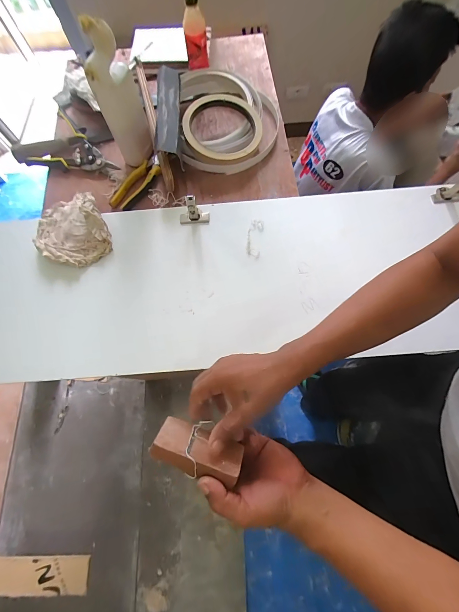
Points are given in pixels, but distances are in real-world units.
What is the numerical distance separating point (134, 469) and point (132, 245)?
99.8cm

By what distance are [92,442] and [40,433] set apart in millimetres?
243

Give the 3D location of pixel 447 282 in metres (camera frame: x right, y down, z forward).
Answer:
(0.266, -0.029, 0.334)

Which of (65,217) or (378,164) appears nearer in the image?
(65,217)

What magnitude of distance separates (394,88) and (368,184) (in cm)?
22.9

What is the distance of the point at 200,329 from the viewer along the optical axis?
0.517 metres

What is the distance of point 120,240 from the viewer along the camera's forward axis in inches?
22.76

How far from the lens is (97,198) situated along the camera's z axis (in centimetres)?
62.0

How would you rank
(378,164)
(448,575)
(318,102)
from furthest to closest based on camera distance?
(318,102) → (378,164) → (448,575)

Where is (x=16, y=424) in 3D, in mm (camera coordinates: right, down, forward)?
(-957, 532, 1205)

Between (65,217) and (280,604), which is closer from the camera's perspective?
(65,217)

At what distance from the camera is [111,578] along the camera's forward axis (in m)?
1.027

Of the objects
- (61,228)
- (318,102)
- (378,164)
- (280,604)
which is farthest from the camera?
(318,102)

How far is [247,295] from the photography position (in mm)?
537

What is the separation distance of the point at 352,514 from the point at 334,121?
3.269 feet

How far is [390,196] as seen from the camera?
58.3cm

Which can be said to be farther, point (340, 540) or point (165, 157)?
point (165, 157)

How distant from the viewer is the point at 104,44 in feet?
1.566

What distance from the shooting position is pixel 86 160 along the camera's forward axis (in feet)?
2.121

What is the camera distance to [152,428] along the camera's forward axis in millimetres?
1224

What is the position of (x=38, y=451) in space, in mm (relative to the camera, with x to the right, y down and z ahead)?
(-833, 632, 1171)

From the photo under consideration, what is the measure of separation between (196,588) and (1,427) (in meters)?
1.035

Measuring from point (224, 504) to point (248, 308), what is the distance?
0.318 meters
